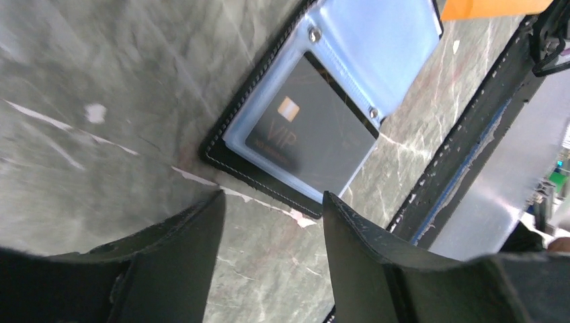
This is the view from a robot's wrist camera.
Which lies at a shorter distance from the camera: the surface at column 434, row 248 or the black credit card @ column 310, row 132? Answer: The black credit card @ column 310, row 132.
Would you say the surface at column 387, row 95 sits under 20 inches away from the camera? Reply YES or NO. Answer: YES.
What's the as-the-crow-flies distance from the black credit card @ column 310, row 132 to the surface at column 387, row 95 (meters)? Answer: 0.064 meters.
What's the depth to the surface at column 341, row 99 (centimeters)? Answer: 16.1 centimeters.
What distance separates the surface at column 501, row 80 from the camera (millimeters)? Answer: 293 millimeters.
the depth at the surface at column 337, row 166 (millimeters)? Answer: 186 millimeters.
